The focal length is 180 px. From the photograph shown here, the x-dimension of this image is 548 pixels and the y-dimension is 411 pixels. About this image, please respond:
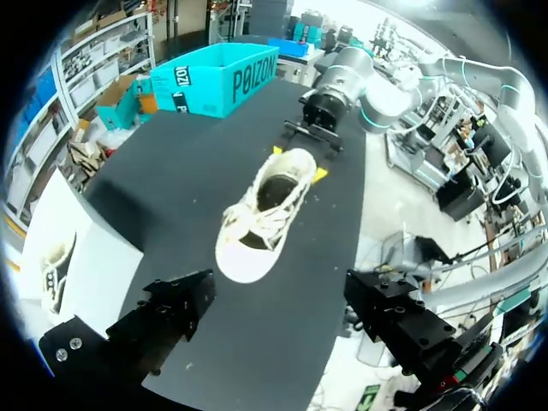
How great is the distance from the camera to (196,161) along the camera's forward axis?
362mm

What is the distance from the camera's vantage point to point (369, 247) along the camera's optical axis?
1079mm

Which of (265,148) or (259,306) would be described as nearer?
(259,306)

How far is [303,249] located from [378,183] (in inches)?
59.39

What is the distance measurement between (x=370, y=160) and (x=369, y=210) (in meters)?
0.630

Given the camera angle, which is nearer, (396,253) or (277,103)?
(277,103)

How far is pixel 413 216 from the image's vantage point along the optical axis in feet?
4.611

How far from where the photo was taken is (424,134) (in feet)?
5.259

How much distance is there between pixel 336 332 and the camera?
0.247 metres

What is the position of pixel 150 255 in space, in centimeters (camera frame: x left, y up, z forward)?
(22.5, -7.8, 25.3)

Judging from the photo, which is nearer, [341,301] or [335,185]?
[341,301]

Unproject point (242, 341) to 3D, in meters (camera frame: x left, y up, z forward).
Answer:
(0.055, -0.199, 0.221)

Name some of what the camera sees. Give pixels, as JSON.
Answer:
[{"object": "laces", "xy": [257, 224]}]

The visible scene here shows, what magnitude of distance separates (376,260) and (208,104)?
1201mm

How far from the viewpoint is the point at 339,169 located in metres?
0.420

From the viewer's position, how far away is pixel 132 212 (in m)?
0.279

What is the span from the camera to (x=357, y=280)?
9.1 centimetres

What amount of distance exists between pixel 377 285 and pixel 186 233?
297mm
